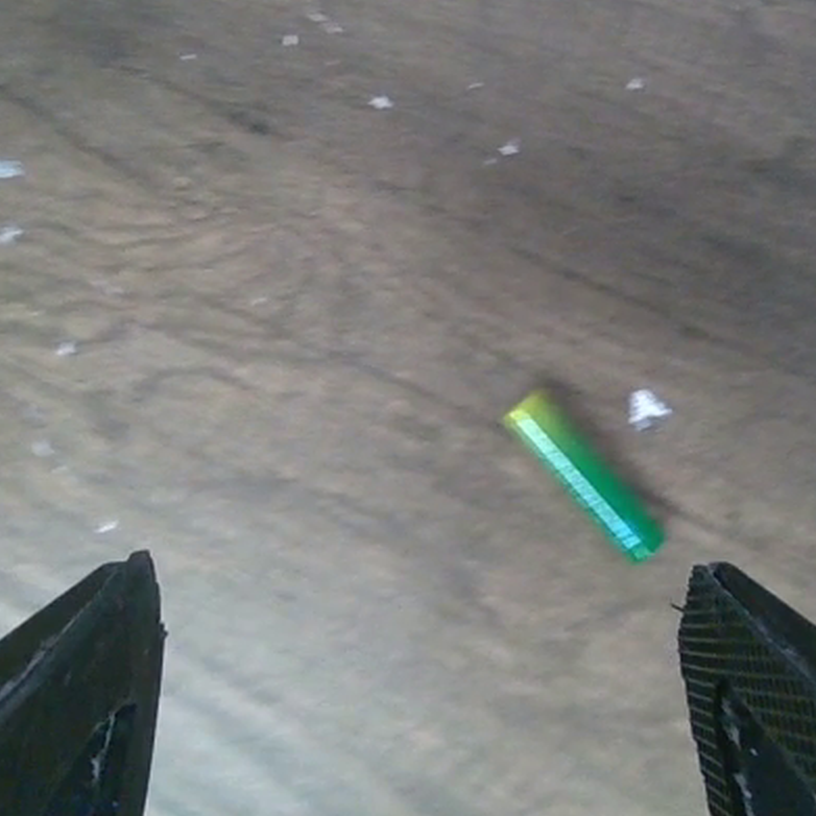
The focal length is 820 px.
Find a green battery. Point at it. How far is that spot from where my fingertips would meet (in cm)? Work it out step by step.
Where the fingertips would meet: at (447, 613), depth ≈ 9.5 cm
Green battery: at (537, 422), depth ≈ 17.9 cm
Forward = object depth − fingertip depth = 17.9 − 9.5 = 8.4 cm
Right of the fingertips ≈ 2.1 cm
Down from the fingertips ≈ -1.2 cm
Total distance = √(forward² + right² + down²) = √(8.4² + 2.1² + (-1.2)²) = 8.7 cm
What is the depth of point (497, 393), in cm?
18.8
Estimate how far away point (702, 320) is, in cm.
18.5
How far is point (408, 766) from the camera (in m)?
0.18
